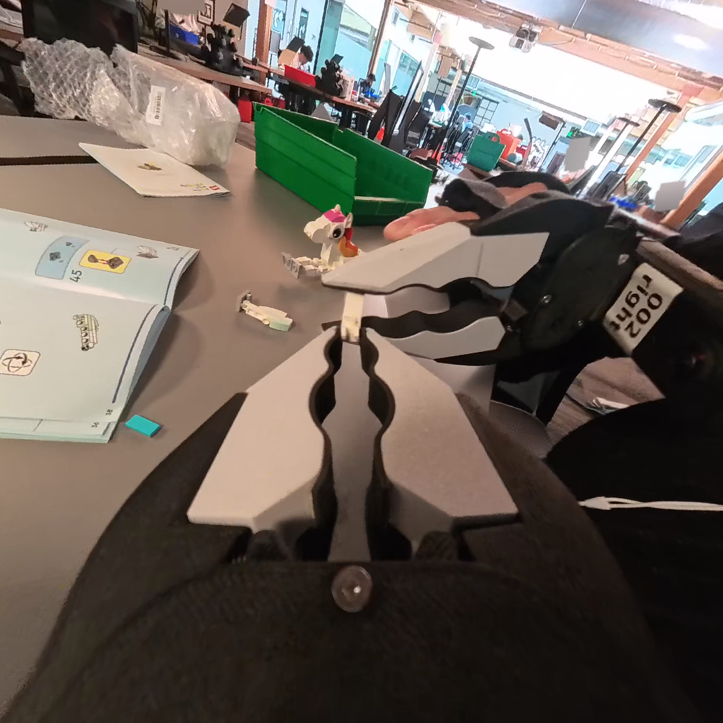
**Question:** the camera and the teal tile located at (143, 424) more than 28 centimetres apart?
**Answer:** no

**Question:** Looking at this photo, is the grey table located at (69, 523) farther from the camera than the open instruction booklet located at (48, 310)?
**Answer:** no

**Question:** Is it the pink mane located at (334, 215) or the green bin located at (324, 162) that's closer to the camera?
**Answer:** the pink mane

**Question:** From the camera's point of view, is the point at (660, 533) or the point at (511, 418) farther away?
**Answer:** the point at (511, 418)

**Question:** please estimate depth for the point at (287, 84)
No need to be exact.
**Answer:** ~388 centimetres

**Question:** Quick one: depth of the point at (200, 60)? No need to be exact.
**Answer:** ~281 centimetres

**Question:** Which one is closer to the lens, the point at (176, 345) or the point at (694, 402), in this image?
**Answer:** the point at (694, 402)

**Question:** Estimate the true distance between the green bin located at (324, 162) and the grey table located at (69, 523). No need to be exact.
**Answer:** ~54 centimetres

